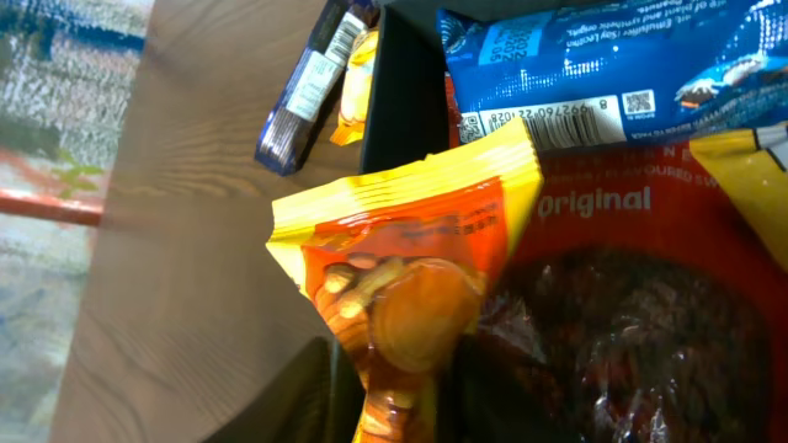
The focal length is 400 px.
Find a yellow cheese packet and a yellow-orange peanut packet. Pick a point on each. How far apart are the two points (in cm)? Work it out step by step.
Yellow cheese packet: pixel (743, 155), depth ≈ 9.9 cm
Yellow-orange peanut packet: pixel (357, 86), depth ≈ 21.2 cm
Offset in the image plane ≈ 11.9 cm
Depth offset = 21.2 − 9.9 = 11.3 cm
Distance = √(offset in the image plane² + depth offset²) = √(11.9² + 11.3²) = 16.4 cm
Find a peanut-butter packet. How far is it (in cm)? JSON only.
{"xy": [392, 244], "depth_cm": 8.5}
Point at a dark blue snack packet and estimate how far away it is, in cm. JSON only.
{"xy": [633, 71], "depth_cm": 8.8}
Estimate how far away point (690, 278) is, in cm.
9.9
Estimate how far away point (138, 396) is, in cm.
41.4
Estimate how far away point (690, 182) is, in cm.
10.4
